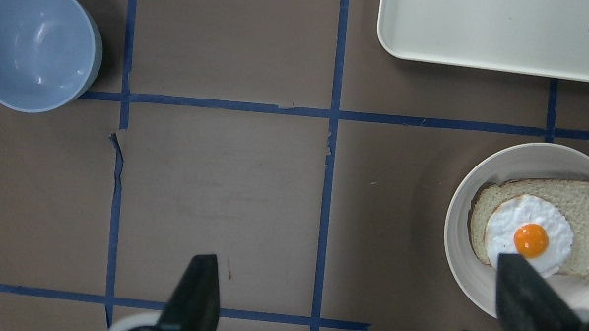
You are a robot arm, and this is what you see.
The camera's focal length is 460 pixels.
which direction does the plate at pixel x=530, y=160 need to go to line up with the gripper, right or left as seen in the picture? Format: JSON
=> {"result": "left"}
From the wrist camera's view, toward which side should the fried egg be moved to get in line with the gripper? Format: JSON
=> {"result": "left"}
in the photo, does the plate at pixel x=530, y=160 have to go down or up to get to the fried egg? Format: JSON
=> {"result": "down"}
